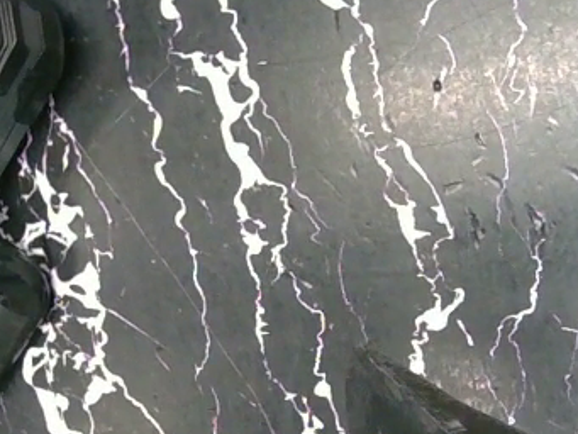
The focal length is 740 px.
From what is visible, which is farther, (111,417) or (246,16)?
(111,417)

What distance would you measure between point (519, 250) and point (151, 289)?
157 mm

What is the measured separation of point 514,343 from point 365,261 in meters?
0.064

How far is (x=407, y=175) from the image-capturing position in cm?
29.9

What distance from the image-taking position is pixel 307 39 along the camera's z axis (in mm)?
306

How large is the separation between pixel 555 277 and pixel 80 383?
21.8 cm

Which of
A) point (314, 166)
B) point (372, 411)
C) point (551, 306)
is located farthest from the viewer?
point (314, 166)

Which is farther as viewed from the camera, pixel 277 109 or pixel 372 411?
pixel 277 109

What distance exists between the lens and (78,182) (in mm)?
341

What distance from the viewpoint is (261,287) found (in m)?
0.319

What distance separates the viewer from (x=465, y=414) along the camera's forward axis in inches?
4.13

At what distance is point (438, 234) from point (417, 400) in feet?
0.625

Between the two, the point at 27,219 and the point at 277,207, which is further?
the point at 27,219

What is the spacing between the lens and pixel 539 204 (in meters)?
0.286

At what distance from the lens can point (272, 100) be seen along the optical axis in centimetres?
31.2

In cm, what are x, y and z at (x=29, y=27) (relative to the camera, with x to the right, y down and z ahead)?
(-10.7, -7.8, 29.7)

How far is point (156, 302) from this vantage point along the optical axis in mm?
334

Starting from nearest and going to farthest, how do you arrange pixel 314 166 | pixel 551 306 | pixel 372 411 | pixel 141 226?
pixel 372 411 < pixel 551 306 < pixel 314 166 < pixel 141 226

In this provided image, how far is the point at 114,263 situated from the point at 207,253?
1.90 inches

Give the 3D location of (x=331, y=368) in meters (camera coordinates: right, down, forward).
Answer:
(0.017, 0.065, 0.313)

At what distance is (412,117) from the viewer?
29.7cm

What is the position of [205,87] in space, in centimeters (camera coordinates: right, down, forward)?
(-3.7, -5.5, 32.0)

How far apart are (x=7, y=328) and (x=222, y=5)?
7.01 inches
